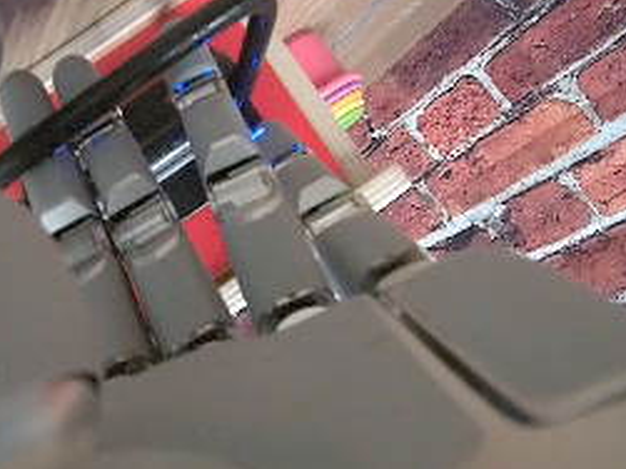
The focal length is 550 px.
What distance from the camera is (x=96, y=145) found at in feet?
0.406

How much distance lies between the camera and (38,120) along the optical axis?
123 mm

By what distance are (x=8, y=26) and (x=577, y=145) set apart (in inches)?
24.78

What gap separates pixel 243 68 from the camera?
0.553 feet

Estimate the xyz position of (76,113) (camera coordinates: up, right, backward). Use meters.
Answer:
(0.026, -0.055, -0.120)

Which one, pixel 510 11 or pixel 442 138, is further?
pixel 442 138

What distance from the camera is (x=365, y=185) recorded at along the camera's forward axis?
0.662 feet

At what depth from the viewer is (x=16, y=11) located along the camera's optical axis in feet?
0.503

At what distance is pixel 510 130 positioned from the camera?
70.2cm

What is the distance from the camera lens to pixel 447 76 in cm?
71.0

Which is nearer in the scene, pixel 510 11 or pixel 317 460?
pixel 317 460

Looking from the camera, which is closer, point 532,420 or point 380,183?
point 532,420

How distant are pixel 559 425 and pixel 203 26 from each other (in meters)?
0.104

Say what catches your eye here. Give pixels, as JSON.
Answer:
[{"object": "drawer", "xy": [205, 3]}]

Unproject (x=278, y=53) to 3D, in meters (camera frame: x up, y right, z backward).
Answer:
(0.062, -0.014, -0.207)

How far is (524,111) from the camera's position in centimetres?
68.5

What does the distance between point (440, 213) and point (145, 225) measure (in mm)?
691

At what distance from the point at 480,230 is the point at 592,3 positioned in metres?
0.255
